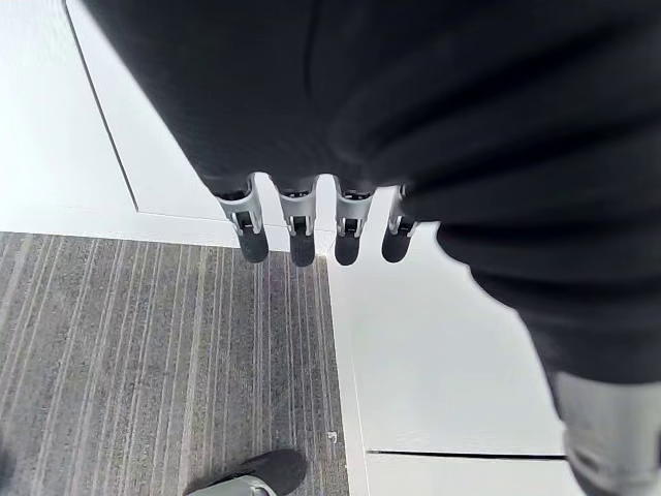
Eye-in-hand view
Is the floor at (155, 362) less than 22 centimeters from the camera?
no
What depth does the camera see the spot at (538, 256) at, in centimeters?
6.2 centimeters.
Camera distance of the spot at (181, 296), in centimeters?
Depth: 59.9 centimeters.
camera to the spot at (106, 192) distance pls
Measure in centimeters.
Roughly 51.7 centimeters from the viewpoint.
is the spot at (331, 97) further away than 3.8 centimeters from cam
yes
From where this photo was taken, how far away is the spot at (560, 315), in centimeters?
About 6.5 centimeters.
